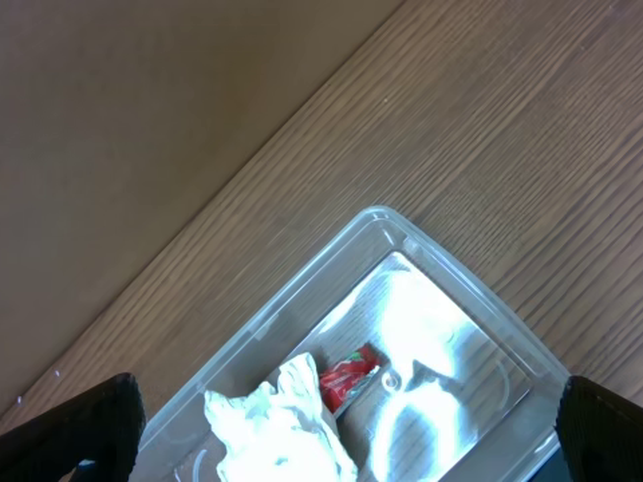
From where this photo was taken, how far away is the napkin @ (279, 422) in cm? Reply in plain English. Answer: From the lens, the napkin @ (279, 422) is about 32.7cm away.
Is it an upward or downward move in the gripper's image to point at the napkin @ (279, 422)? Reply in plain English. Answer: Seen from the hand camera, aiming at the napkin @ (279, 422) calls for a shift down.
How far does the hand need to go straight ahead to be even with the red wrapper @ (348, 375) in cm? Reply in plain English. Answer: For the fingertips to be even with the red wrapper @ (348, 375), the arm must advance 20.6cm.
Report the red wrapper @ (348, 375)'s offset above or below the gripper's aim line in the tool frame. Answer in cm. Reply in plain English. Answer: The up/down move of the end effector in its own frame that lines it up with the red wrapper @ (348, 375) is 17.9cm down.
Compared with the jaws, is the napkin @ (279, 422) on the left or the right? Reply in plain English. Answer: To bring the tool in line with the napkin @ (279, 422), nudge it left.
